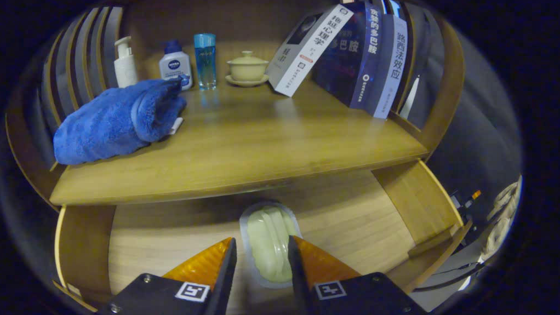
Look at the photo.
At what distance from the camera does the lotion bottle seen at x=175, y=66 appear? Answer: 0.265 m.
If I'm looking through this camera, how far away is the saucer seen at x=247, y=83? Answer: 0.317 m.
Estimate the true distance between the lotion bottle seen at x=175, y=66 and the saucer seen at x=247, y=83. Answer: 0.155 m.
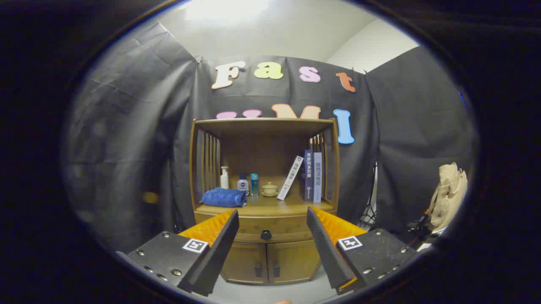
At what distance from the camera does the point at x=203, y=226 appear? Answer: 0.094 m.
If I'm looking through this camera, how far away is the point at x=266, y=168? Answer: 0.830 m.
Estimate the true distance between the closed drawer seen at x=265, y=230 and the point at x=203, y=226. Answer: 0.404 m.
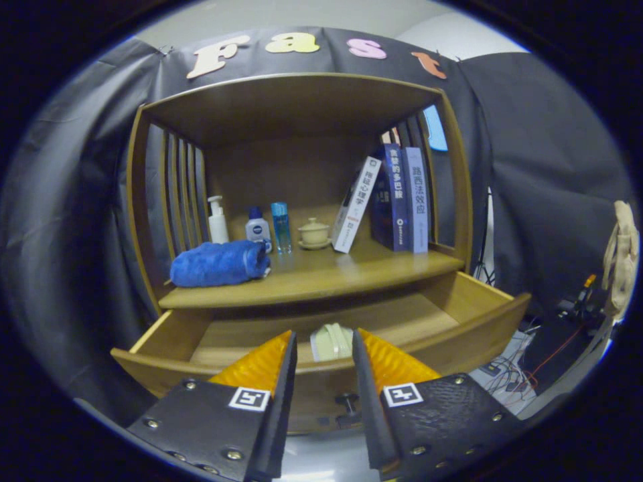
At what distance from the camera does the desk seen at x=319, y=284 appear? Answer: 0.323 m.
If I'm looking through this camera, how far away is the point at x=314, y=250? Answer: 0.551 m.
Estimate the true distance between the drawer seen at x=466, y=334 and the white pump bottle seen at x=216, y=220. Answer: 0.565 m.
